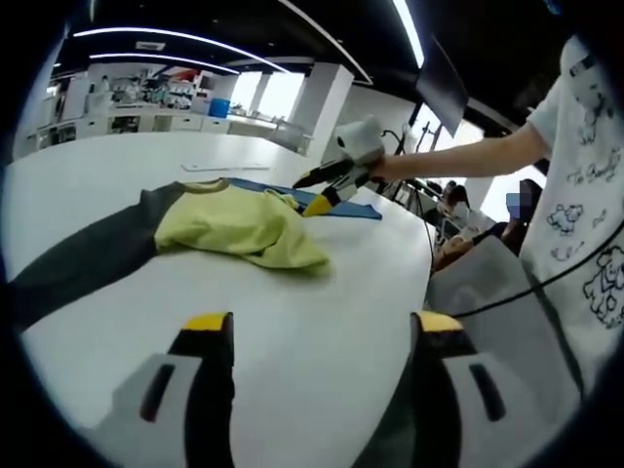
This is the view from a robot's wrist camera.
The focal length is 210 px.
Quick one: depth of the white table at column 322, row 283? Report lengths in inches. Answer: 10.5 in.
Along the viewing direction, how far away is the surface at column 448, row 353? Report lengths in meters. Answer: 0.062 m.
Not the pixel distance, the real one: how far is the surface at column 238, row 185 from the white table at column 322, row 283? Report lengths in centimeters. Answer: 29.8 cm.
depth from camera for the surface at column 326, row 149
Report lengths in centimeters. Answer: 512.8 cm.
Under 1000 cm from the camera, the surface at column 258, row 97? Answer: Yes.
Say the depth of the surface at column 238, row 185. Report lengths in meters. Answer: 0.429 m.
